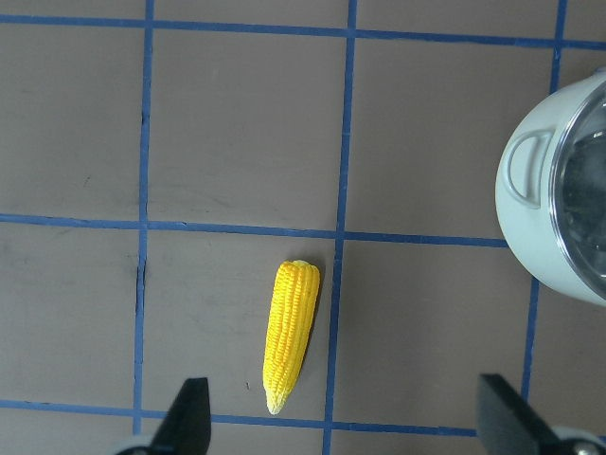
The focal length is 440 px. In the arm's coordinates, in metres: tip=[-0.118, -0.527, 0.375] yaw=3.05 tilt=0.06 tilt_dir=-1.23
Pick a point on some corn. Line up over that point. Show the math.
Corn: pixel (297, 277)
Where the gripper would land: (323, 260)
Error right in the picture ≈ -0.030 m
Error up in the picture ≈ -0.014 m
Picture right, in the arm's axes = (cos(yaw), sin(yaw)) = (cos(3.05), sin(3.05)) = (-0.996, 0.091)
Picture up, in the arm's axes = (-sin(yaw), cos(yaw)) = (-0.091, -0.996)
Move = error right · picture right + error up · picture up = -0.030 · (-0.996, 0.091) + (-0.014) · (-0.091, -0.996) = (0.031, 0.011) m
Goal = tip + move = (-0.118, -0.527) + (0.031, 0.011) = (-0.087, -0.516) m
Length of the move = √(0.031² + 0.011²) = 0.033 m
Lined up before moving (within 0.02 m)? 0.033 ≥ 0.02, so no
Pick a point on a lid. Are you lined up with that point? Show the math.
Lid: pixel (578, 190)
Where the gripper would land: (323, 260)
Error right in the picture ≈ 0.284 m
Error up in the picture ≈ 0.081 m
Picture right, in the arm's axes = (cos(yaw), sin(yaw)) = (cos(3.05), sin(3.05)) = (-0.996, 0.091)
Picture up, in the arm's axes = (-sin(yaw), cos(yaw)) = (-0.091, -0.996)
Move = error right · picture right + error up · picture up = 0.284 · (-0.996, 0.091) + 0.081 · (-0.091, -0.996) = (-0.290, -0.055) m
Goal = tip + move = (-0.118, -0.527) + (-0.290, -0.055) = (-0.408, -0.582) m
Length of the move = √((-0.290)² + (-0.055)²) = 0.295 m
Lined up (within 0.02 m)? 0.295 ≥ 0.02, so no
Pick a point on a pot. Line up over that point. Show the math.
Pot: pixel (550, 194)
Where the gripper would land: (323, 260)
Error right in the picture ≈ 0.199 m
Error up in the picture ≈ 0.075 m
Picture right, in the arm's axes = (cos(yaw), sin(yaw)) = (cos(3.05), sin(3.05)) = (-0.996, 0.091)
Picture up, in the arm's axes = (-sin(yaw), cos(yaw)) = (-0.091, -0.996)
Move = error right · picture right + error up · picture up = 0.199 · (-0.996, 0.091) + 0.075 · (-0.091, -0.996) = (-0.205, -0.057) m
Goal = tip + move = (-0.118, -0.527) + (-0.205, -0.057) = (-0.323, -0.584) m
Length of the move = √((-0.205)² + (-0.057)²) = 0.213 m
Lined up before moving (within 0.02 m)? 0.213 ≥ 0.02, so no
